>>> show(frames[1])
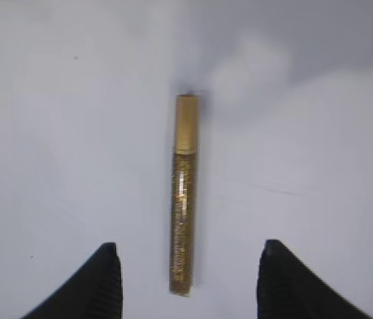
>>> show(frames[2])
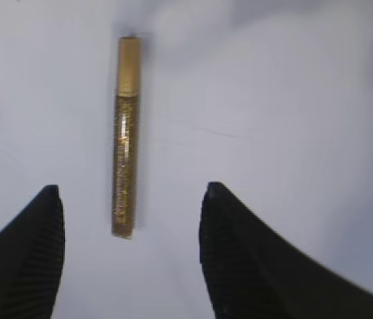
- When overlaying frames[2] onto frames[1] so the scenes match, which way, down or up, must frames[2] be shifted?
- down
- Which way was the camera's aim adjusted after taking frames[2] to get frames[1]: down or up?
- up
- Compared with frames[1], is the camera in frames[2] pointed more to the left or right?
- right
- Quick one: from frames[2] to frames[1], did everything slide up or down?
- down
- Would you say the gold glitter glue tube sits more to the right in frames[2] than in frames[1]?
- no
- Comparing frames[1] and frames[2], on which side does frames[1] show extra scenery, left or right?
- left
